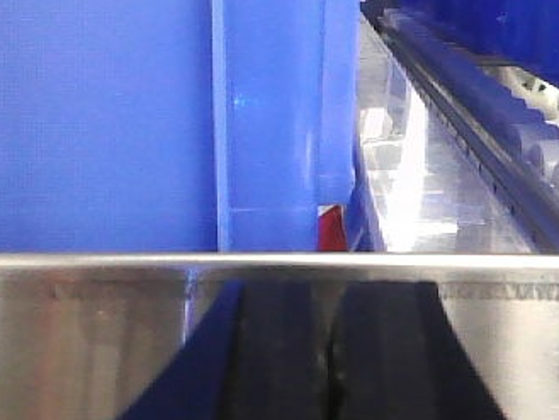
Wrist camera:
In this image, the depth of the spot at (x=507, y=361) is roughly 8.7 in.
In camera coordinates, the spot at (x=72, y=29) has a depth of 8.4 in.
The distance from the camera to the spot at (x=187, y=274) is 8.5 in.
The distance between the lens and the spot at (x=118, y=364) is 8.9 in.
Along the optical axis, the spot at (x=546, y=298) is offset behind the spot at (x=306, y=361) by 4.7 in.
